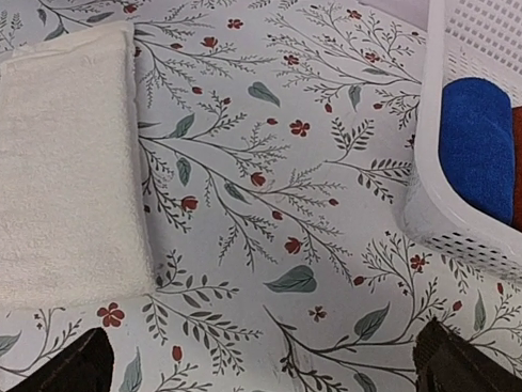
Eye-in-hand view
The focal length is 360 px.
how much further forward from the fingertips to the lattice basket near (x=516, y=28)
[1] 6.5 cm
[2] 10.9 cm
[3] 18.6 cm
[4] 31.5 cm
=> 4
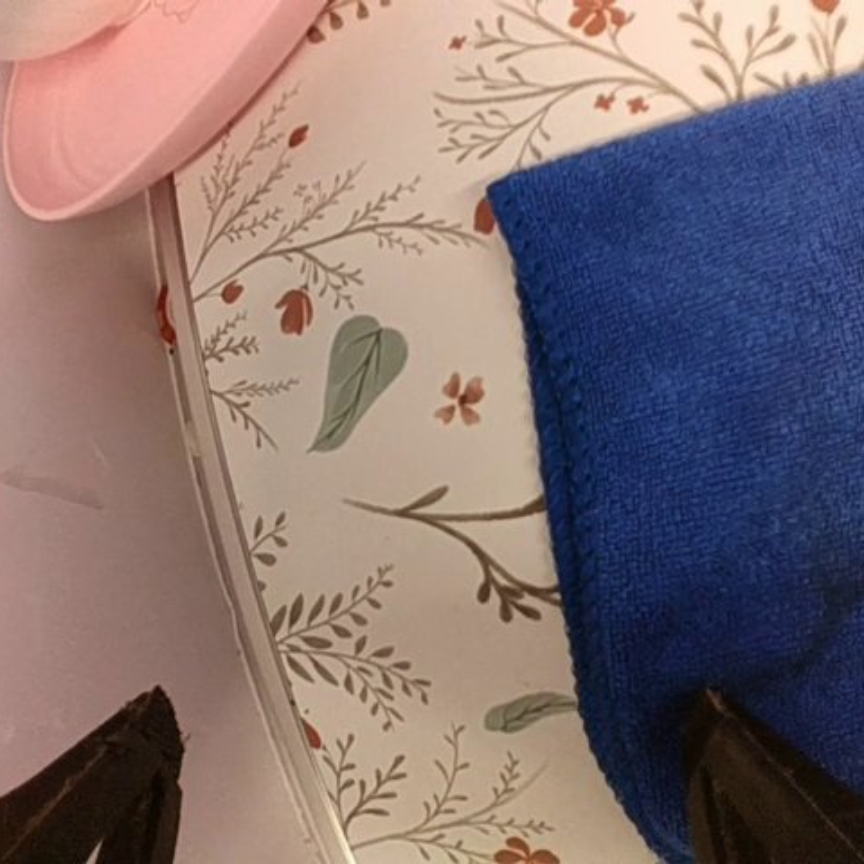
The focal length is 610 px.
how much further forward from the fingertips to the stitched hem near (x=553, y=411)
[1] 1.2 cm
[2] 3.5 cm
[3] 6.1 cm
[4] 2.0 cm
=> 2
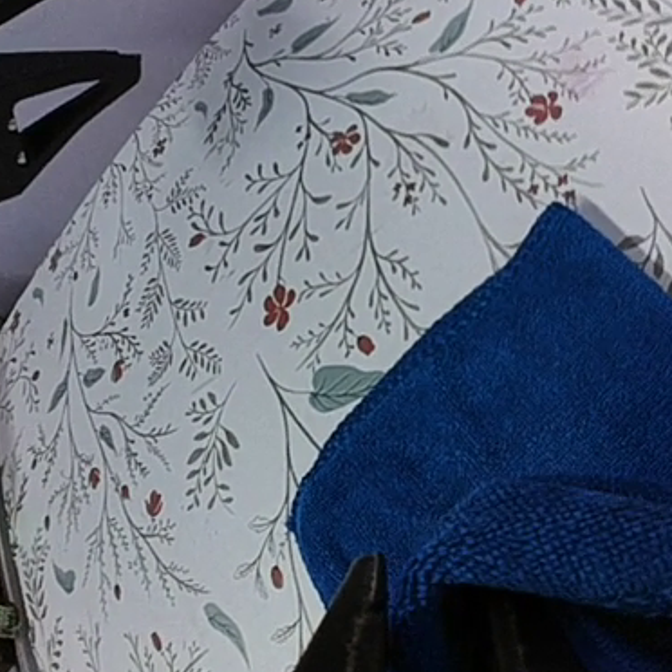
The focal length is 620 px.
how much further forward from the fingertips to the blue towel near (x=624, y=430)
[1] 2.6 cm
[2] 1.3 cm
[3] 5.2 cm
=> 3
